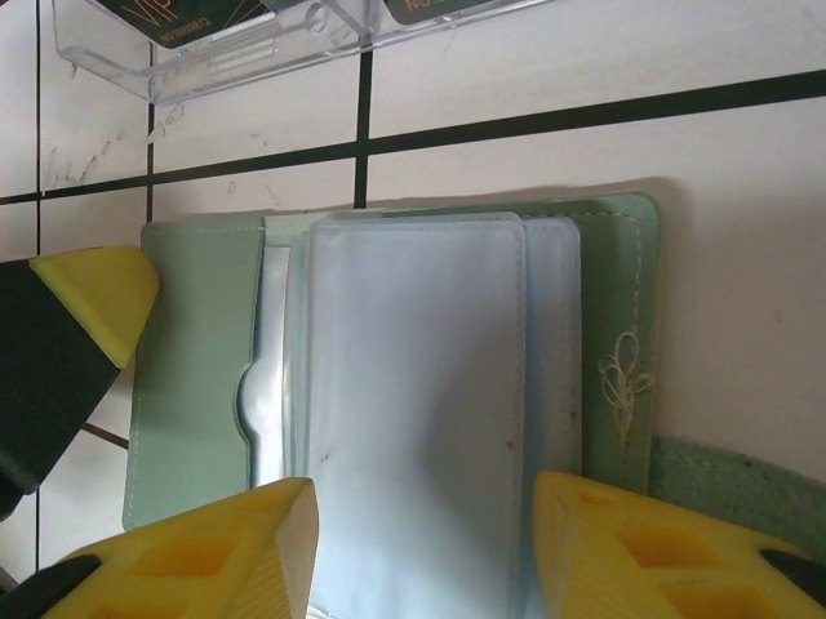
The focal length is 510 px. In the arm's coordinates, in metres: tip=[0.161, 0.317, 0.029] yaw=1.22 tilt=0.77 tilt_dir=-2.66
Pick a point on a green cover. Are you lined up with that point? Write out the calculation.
Green cover: pixel (187, 441)
Spot straight below the gripper: (454, 487)
Error right in the picture ≈ -0.101 m
Error up in the picture ≈ -0.003 m
Picture right, in the arm's axes = (cos(yaw), sin(yaw)) = (cos(1.22), sin(1.22)) = (0.344, 0.939)
Picture up, in the arm's axes = (-sin(yaw), cos(yaw)) = (-0.939, 0.344)
Move = error right × picture right + error up × picture up = -0.101 × (0.344, 0.939) + (-0.003) × (-0.939, 0.344) = (-0.032, -0.096) m
Goal = tip + move = (0.161, 0.317) + (-0.032, -0.096) = (0.129, 0.221) m
Distance to move = √((-0.032)² + (-0.096)²) = 0.101 m
Lined up (within 0.02 m)? 0.101 ≥ 0.02, so no
